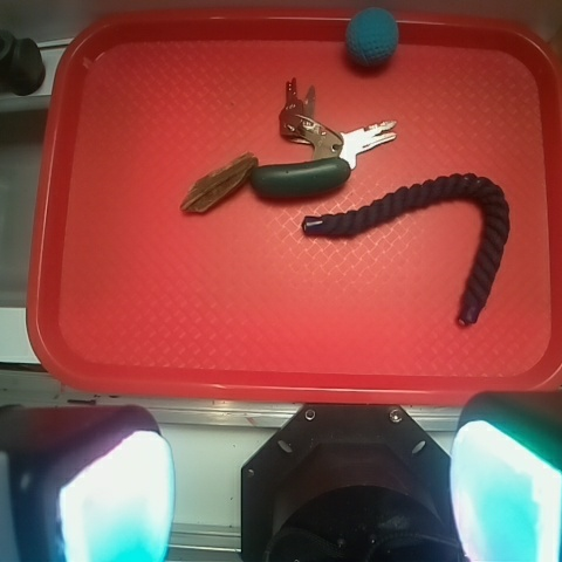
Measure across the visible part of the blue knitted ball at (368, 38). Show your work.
True size ≈ 4.0 cm
Edge pixels: (345, 38), (398, 38)
Size in the image = 398 - 345 = 53 px
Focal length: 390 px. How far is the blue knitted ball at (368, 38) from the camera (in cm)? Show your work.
Depth = focal length * true size / size in the image = 390 * 4.0 / 53 = 29.4 cm
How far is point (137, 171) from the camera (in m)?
0.303
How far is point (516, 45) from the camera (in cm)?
29.8
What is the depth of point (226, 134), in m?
0.304
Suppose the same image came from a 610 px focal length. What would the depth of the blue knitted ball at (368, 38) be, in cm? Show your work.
Depth = focal length * true size / size in the image = 610 * 4.0 / 53 = 46.0 cm
